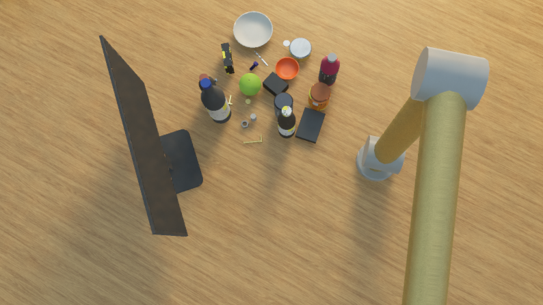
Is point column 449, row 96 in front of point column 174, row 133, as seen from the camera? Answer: Yes.
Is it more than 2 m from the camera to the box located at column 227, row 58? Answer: No.
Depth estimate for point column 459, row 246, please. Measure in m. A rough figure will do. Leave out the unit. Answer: 1.4
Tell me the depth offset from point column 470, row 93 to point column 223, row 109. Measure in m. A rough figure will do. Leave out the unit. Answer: 0.6
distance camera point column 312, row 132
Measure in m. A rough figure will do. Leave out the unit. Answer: 1.5
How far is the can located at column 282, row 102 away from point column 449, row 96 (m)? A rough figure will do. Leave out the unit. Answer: 0.7
